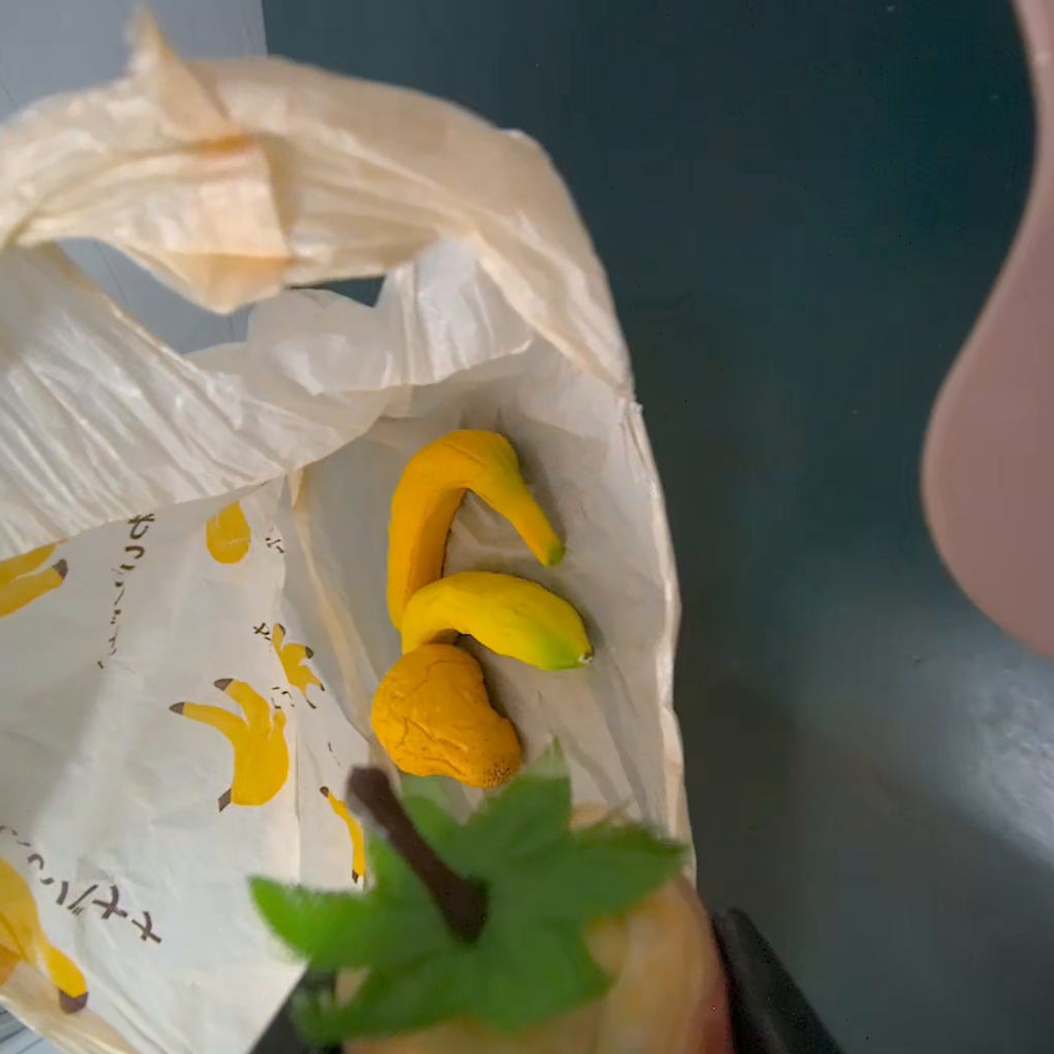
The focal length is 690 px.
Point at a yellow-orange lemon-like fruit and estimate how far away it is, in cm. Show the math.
Pixel: (443, 714)
Edges: (388, 755), (491, 697)
Span in pixels = sqrt((491 - 388)^2 + (755 - 697)^2) = 118 px
Real span ≈ 6.2 cm
Distance from the camera = focal length * real span / span in pixels = 690 * 6.2 / 118 = 36.3 cm
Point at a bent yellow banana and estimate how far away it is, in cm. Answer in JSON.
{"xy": [426, 527], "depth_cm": 37.9}
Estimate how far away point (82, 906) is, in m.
0.20
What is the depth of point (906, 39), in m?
0.16
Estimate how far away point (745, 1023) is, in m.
0.07
